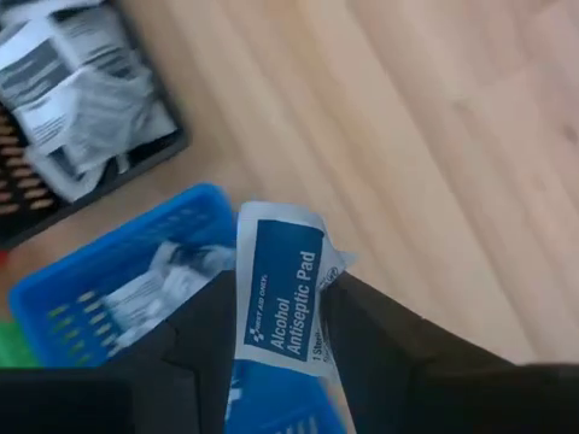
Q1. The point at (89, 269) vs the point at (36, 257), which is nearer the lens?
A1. Closer: the point at (89, 269)

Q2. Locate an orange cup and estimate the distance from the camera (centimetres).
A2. I can't answer that: there isn't an orange cup in the photo.

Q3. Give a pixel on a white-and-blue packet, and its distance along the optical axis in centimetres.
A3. (284, 295), 10.5cm

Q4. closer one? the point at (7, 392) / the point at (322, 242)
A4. It's the point at (7, 392).

